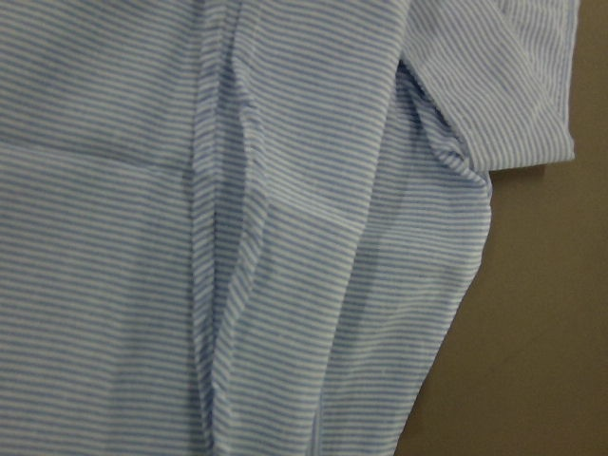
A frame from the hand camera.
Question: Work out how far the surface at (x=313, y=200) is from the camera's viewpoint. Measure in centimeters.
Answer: Roughly 15.0 cm.

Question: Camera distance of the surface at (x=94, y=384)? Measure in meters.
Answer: Roughly 0.130 m.

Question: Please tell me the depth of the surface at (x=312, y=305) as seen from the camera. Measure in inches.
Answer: Roughly 5.8 in.

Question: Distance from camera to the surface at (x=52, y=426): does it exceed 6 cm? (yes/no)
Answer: Yes.

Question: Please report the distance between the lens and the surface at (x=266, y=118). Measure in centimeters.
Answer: Roughly 14.8 cm.

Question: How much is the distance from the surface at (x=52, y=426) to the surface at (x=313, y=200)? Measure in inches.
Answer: Roughly 4.1 in.

